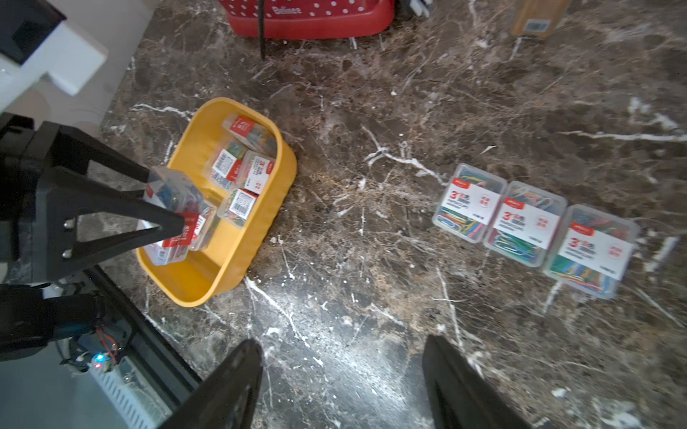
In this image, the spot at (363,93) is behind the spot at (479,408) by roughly 10.9 inches.
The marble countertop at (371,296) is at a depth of 11.6 inches.
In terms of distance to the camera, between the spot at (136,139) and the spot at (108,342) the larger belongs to the spot at (136,139).
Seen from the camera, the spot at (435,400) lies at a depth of 3.3 inches.
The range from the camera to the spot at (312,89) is 14.2 inches.
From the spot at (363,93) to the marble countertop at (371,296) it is 10.1 inches.
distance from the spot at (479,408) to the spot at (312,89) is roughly 15.0 inches
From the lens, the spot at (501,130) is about 10.9 inches away.
